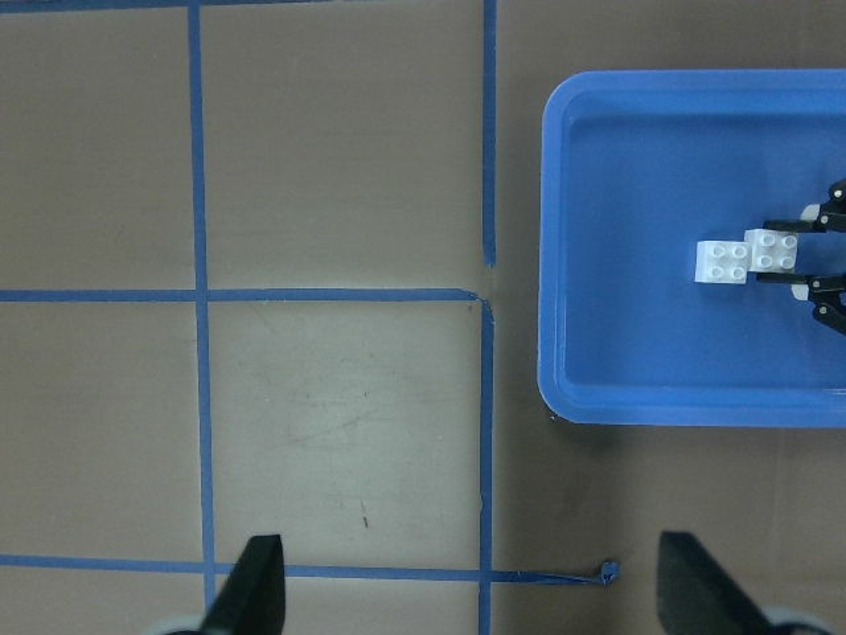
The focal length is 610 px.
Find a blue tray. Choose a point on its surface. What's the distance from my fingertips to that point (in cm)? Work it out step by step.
Where the fingertips would meet: pixel (473, 540), depth ≈ 16.0 cm
Blue tray: pixel (665, 159), depth ≈ 48.7 cm
Forward = object depth − fingertip depth = 48.7 − 16.0 = 32.7 cm
Right of the fingertips ≈ 17.8 cm
Down from the fingertips ≈ -18.5 cm
Straight-line distance = √(forward² + right² + down²) = √(32.7² + 17.8² + (-18.5)²) = 41.6 cm
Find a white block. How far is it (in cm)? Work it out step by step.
Location: (721, 258)
Opposite edges: (697, 261), (749, 263)
Size in the image = √((749 − 697)² + (263 − 261)²) = 52 px
Real size ≈ 3.9 cm
Depth = focal length × real size / size in the image = 610 × 3.9 / 52 = 45.8 cm
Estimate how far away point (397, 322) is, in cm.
51.2
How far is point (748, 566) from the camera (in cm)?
51.1
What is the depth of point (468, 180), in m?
0.499
